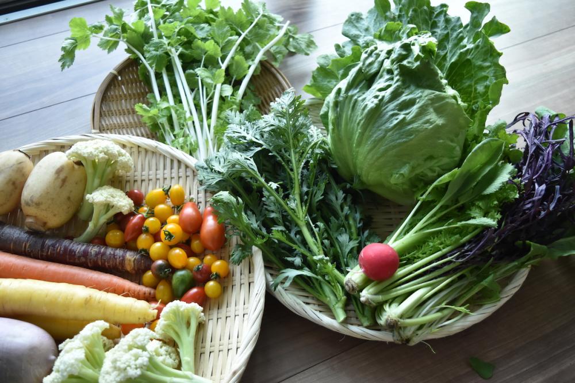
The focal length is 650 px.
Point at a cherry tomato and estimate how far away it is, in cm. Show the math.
Position in the image: (211, 231)
Edges: (208, 206), (214, 250)
Span in the image = sqrt((214 - 208)**2 + (250 - 206)**2) = 44 px
Physical span ~ 4.2 cm
Distance = focal length * physical span / span in the image = 650 * 4.2 / 44 = 62.0 cm
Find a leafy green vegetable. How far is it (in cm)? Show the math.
Position in the image: (288, 202)
Edges: (236, 113), (365, 325)
Span in the image = sqrt((365 - 236)**2 + (325 - 113)**2) = 248 px
Physical span ~ 23.9 cm
Distance = focal length * physical span / span in the image = 650 * 23.9 / 248 = 62.6 cm
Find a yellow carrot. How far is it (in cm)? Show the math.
Position in the image: (65, 326)
Edges: (13, 317), (120, 334)
Span in the image = sqrt((120 - 13)**2 + (334 - 317)**2) = 108 px
Physical span ~ 9.9 cm
Distance = focal length * physical span / span in the image = 650 * 9.9 / 108 = 59.6 cm
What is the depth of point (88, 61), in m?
0.833
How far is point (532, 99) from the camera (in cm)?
79.4
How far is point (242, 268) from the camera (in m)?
0.606
